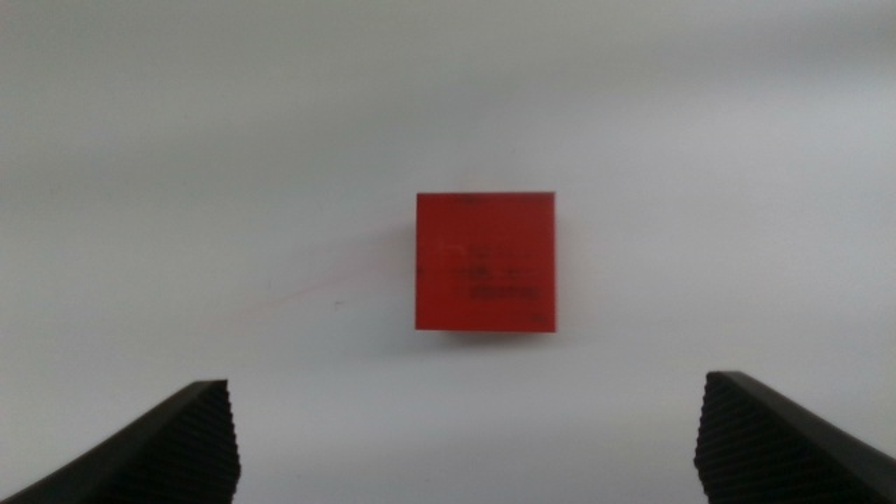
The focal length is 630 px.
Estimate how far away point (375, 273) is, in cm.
28.8
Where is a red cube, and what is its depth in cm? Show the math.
Location: (486, 262)
Opposite edges: (416, 262), (555, 262)
Size in pixels = 555 - 416 = 139 px
Real size: about 5.0 cm
Distance from the camera = focal length * real size / size in pixels = 630 * 5.0 / 139 = 22.7 cm
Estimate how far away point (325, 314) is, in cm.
28.9
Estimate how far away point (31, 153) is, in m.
0.315
